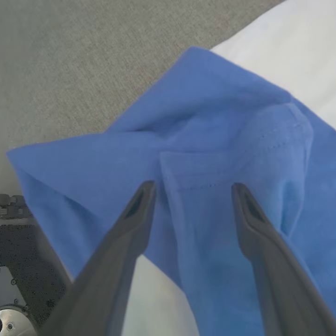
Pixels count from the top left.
* **depth to the blue sleeve cuff at (242, 140):** 0.121m.
* **the surface at (207, 149) range from camera:** 0.132m.
* **distance from camera to the surface at (278, 167):** 0.104m.
* **nearer the camera, the surface at (86, 252) or the surface at (80, 286):** The surface at (80, 286).
* **the blue sleeve cuff at (242, 140) to the surface at (207, 149) straight line:** 0.021m.
* **the surface at (6, 269) depth:** 0.447m.
